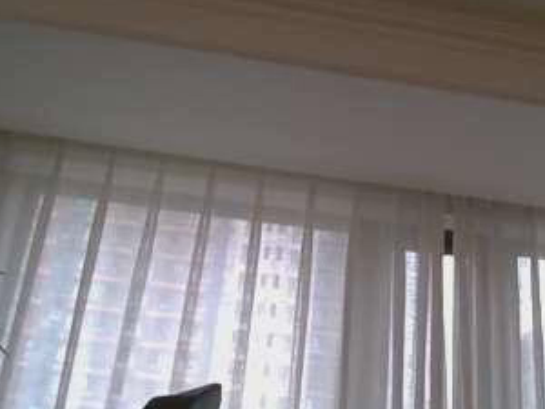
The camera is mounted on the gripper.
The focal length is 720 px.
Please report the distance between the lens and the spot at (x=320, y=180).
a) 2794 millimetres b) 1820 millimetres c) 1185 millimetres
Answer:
a
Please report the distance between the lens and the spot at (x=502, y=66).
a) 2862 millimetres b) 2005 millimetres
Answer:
b
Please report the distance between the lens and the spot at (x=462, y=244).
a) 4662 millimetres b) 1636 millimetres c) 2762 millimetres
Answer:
c
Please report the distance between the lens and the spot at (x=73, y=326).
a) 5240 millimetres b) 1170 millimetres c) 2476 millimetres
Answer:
c
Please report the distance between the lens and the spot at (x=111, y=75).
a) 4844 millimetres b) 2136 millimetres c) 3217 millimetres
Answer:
b
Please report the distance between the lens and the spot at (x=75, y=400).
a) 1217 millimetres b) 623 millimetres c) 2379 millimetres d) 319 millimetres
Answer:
c
